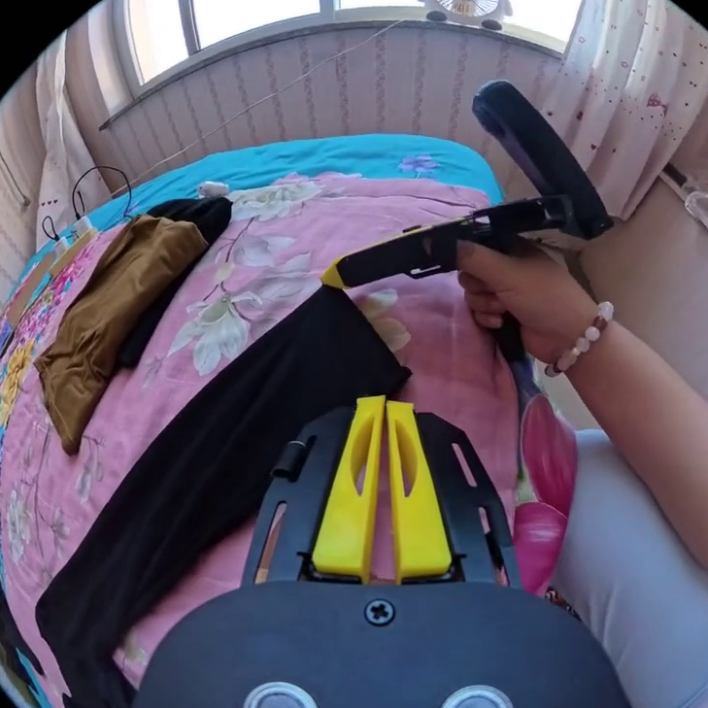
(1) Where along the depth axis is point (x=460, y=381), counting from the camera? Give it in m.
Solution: It's about 0.21m away.
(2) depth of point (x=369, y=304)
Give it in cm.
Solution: Maybe 26cm.
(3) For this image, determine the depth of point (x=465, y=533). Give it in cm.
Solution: Roughly 6cm from the viewpoint.
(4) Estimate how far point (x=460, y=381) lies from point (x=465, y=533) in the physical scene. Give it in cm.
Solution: Somewhere around 17cm.
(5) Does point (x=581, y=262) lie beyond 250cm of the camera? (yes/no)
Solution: No.
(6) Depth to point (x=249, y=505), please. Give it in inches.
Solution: It's roughly 7in from the lens.
